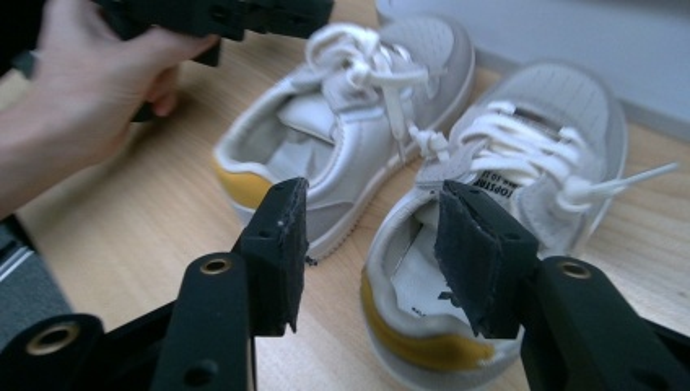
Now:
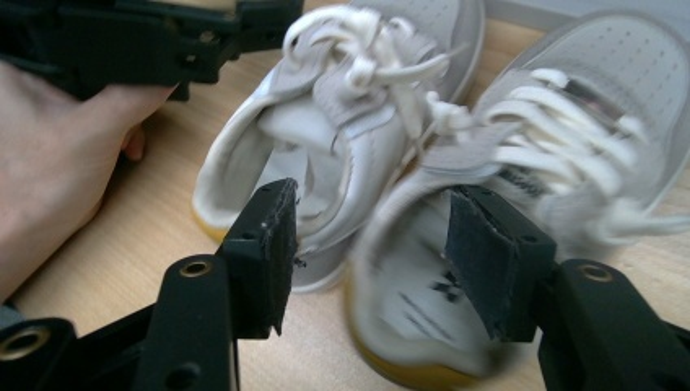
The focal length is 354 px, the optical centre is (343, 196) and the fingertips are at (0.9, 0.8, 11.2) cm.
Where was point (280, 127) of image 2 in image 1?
[295, 117]
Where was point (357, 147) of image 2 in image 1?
[348, 130]
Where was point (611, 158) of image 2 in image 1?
[560, 157]
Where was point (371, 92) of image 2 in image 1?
[366, 90]
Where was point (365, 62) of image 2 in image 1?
[362, 65]
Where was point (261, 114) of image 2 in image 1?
[281, 105]
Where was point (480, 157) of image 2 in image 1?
[459, 168]
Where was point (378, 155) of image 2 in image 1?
[365, 142]
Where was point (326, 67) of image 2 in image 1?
[336, 71]
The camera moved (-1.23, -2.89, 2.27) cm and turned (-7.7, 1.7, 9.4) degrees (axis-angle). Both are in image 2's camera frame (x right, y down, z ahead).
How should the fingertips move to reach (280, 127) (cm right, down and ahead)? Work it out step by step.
Same point in image 1: (295, 117)
Lens distortion: small
With the camera's turn undone = (295, 117) rotated by (7.7, -1.7, -9.4) degrees = (265, 75)
Parallax in y = 75 − 127 = -52 px
Pixels from centre = 75 − 196 = -121 px
Depth = (focal length × move down − pixels from centre × move ahead) ÷ parallax = (354 × (-2.89) − (-121) × 2.27) ÷ (-52) = (-1023.06 − (-274.67)) ÷ (-52) = -748.39 ÷ (-52) = 14.4 cm
Right of the camera = (x − centre x) × depth ÷ focal length = (280 − 343) × 14.4 ÷ 354 = -2.6 cm
Down from the camera = (y − centre y) × depth ÷ focal length = (127 − 196) × 14.4 ÷ 354 = -2.8 cm
From the fingertips = (right, down, depth) − fingertips = (-2.6, -2.8, 14.4) − (0.9, 0.8, 11.2) = (-3.5, -3.6, 3.2) cm
If I closed now, would that point be between the fingertips? no
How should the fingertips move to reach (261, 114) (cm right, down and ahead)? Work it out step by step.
Same point in image 1: (281, 105)
Lens distortion: small
With the camera's turn undone = (281, 105) rotated by (7.7, -1.7, -9.4) degrees = (248, 65)
Parallax in y = 65 − 114 = -49 px
Pixels from centre = 65 − 196 = -131 px
Depth = (focal length × move down − pixels from centre × move ahead) ÷ parallax = (354 × (-2.89) − (-131) × 2.27) ÷ (-49) = (-1023.06 − (-297.37)) ÷ (-49) = -725.69 ÷ (-49) = 14.8 cm
Right of the camera = (x − centre x) × depth ÷ focal length = (261 − 343) × 14.8 ÷ 354 = -3.4 cm
Down from the camera = (y − centre y) × depth ÷ focal length = (114 − 196) × 14.8 ÷ 354 = -3.4 cm
From the fingertips = (right, down, depth) − fingertips = (-3.4, -3.4, 14.8) − (0.9, 0.8, 11.2) = (-4.3, -4.2, 3.6) cm
If I closed now, would that point be between the fingertips? no
